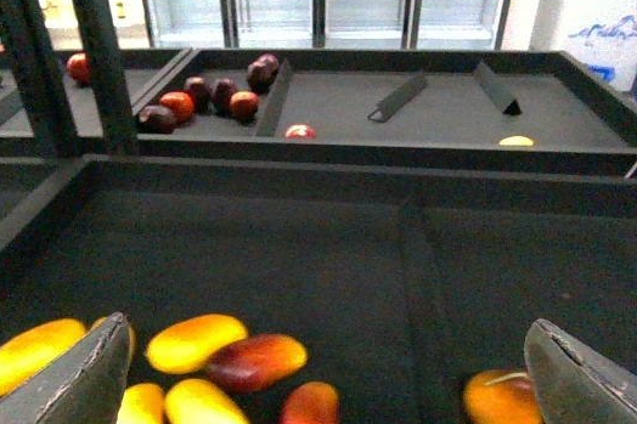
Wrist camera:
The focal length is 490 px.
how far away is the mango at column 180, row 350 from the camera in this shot Roughly 22.2 in.
